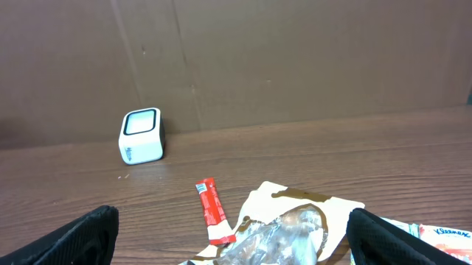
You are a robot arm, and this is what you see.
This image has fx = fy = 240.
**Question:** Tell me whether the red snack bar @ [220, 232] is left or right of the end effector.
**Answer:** left

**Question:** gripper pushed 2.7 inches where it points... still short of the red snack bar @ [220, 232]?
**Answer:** yes

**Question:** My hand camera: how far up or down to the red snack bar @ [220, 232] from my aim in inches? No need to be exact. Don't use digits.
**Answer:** seven inches down

